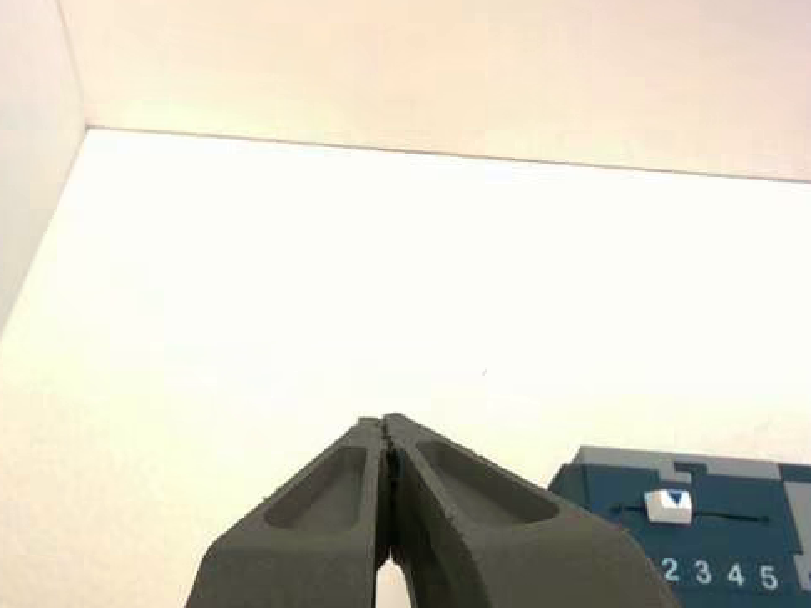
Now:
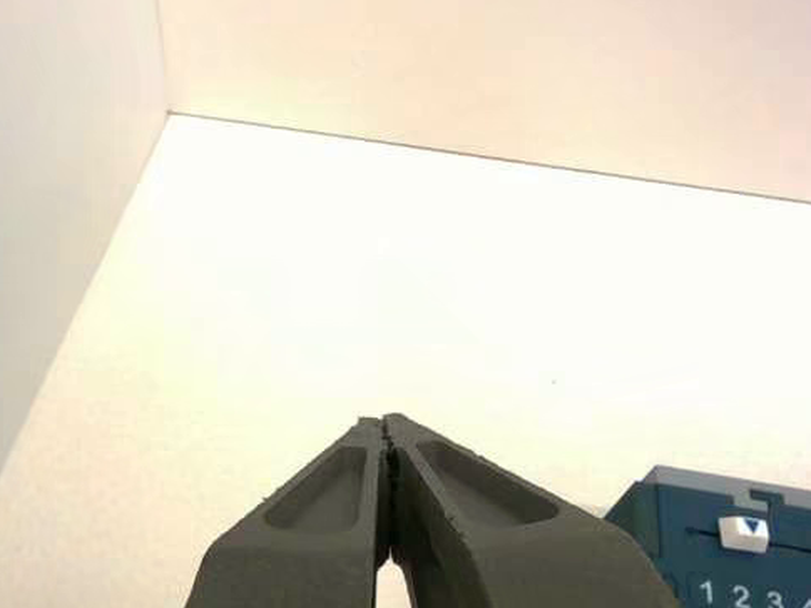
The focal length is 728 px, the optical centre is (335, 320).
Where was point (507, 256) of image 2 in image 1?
[435, 249]
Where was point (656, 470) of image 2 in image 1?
[582, 450]
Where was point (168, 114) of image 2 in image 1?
[85, 128]
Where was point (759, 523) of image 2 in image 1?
[683, 495]
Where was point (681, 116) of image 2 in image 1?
[595, 101]
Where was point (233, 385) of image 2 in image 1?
[166, 397]
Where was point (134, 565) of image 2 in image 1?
[73, 588]
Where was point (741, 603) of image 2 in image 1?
[670, 575]
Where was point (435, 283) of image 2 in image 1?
[365, 280]
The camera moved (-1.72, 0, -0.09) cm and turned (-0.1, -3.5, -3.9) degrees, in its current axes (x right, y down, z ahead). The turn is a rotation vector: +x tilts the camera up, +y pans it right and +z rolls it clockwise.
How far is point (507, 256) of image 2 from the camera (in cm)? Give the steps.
In image 1: (435, 249)
Lens distortion: small
With the camera's turn undone = (435, 249) rotated by (0.1, 3.5, 3.9) degrees = (485, 256)
Shift in x = 485 − 507 = -22 px
Pixels from centre = 485 − 335 = 150 px
Depth = (focal length × move right − pixels from centre × move ahead) ÷ shift = (728 × (-1.72) − 150 × (-0.09)) ÷ (-22) = (-1252.16 − (-13.5)) ÷ (-22) = -1238.66 ÷ (-22) = 56.3 cm
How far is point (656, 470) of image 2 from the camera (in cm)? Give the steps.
In image 1: (582, 450)
Lens distortion: small
With the camera's turn undone = (582, 450) rotated by (0.1, 3.5, 3.9) degrees = (623, 470)
Shift in x = 623 − 656 = -33 px
Pixels from centre = 623 − 335 = 288 px
Depth = (focal length × move right − pixels from centre × move ahead) ÷ shift = (728 × (-1.72) − 288 × (-0.09)) ÷ (-33) = (-1252.16 − (-25.92)) ÷ (-33) = -1226.24 ÷ (-33) = 37.2 cm
